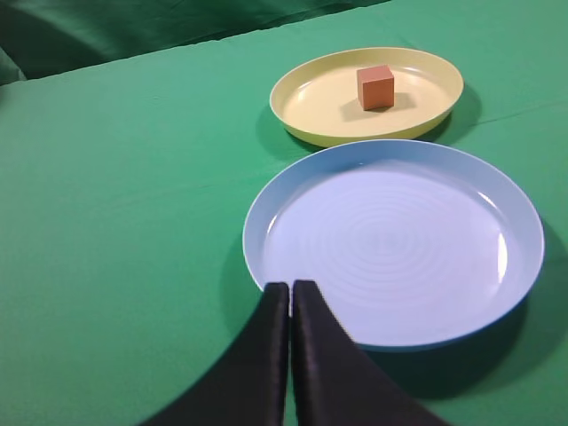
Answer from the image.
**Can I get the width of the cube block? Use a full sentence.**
To fit around the cube block, the fingers should spread 0.036 metres.

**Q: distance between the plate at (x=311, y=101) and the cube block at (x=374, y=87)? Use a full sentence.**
Measured in 3D, the distance from the plate to the cube block is 0.077 metres.

